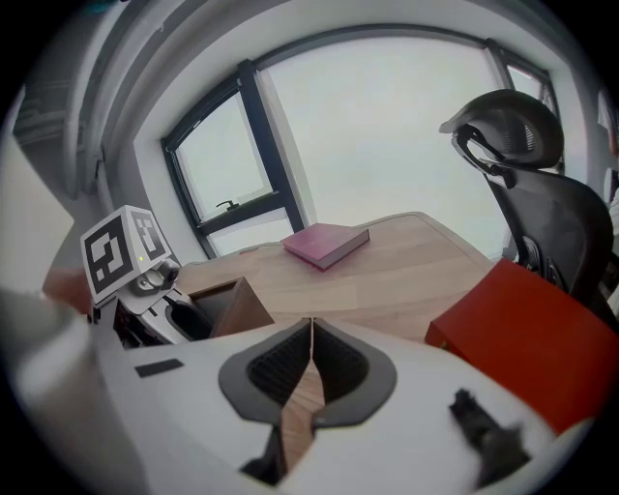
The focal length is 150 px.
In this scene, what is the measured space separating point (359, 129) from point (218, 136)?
904 millimetres

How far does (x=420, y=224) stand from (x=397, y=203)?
1.695ft

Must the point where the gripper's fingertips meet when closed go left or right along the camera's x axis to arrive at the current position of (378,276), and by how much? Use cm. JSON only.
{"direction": "right", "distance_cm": 12.2}

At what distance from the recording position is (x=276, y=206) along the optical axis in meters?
0.863

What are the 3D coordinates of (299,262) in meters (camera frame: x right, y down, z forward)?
(-0.033, 0.040, 0.375)

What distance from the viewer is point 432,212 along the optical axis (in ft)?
2.456

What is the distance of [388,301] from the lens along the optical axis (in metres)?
0.186

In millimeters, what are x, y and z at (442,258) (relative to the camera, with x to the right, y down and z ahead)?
(236, 21, 212)

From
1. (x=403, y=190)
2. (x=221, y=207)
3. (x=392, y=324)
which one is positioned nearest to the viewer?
(x=392, y=324)

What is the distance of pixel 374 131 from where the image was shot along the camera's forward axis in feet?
2.055

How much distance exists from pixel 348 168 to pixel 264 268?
69.4cm

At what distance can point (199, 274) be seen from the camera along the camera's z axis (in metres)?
0.559

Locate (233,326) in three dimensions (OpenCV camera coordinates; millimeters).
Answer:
(-73, 74, 118)

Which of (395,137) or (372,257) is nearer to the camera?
(372,257)

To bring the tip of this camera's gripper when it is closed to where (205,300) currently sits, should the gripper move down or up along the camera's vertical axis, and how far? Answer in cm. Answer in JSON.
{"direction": "down", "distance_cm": 2.0}

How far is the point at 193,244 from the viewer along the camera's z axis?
1028mm

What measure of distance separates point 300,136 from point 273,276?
782 mm

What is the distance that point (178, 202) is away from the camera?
3.010 feet

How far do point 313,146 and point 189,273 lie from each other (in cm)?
97.2

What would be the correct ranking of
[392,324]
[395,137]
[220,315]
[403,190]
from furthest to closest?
[403,190], [395,137], [392,324], [220,315]

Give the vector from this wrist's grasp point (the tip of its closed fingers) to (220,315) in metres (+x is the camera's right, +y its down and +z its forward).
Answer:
(-0.078, 0.011, 0.009)

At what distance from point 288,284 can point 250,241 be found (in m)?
0.886

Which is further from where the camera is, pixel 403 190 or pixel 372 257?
pixel 403 190

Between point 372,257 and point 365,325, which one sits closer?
point 365,325

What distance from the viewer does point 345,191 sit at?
811 mm

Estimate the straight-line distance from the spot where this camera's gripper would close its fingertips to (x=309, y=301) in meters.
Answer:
0.138

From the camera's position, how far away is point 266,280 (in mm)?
340
